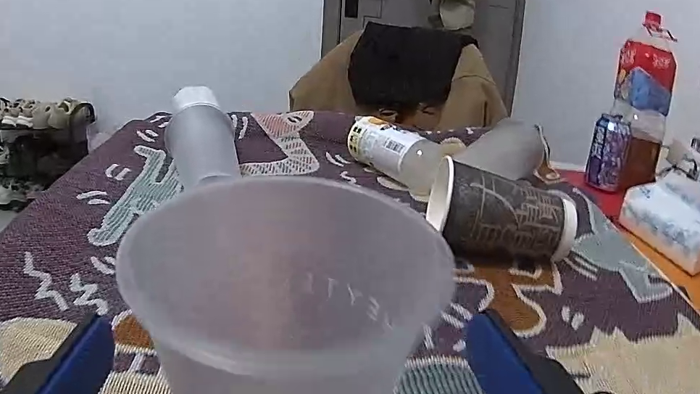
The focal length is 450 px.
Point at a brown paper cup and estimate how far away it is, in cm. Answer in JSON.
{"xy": [506, 213], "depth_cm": 35.5}
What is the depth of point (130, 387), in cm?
23.9
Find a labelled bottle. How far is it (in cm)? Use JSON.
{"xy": [390, 144], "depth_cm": 54.0}
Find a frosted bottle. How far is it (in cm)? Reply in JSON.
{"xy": [201, 141], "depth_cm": 47.8}
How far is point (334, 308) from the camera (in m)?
0.15
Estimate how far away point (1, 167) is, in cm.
186.9
